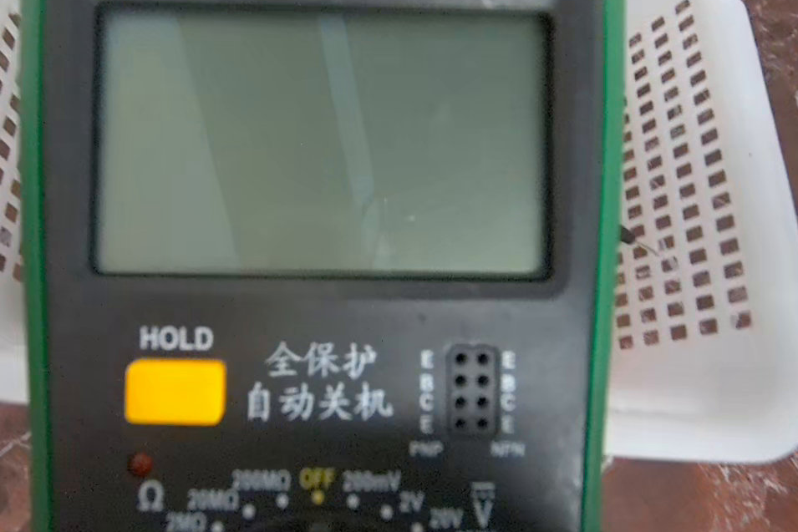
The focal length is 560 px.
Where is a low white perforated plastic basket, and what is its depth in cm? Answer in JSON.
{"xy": [714, 357], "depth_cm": 24.4}
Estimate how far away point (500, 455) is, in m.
0.076
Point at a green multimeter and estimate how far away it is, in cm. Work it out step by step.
Pixel: (323, 72)
Endpoints: (28, 313), (608, 321)
Span in the image = √((608 - 28)² + (321 - 313)²) = 580 px
Real span ≈ 7.8 cm
Distance = focal length · real span / span in the image = 560 · 7.8 / 580 = 7.5 cm
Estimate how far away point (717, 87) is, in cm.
26.5
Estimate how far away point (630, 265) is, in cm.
29.0
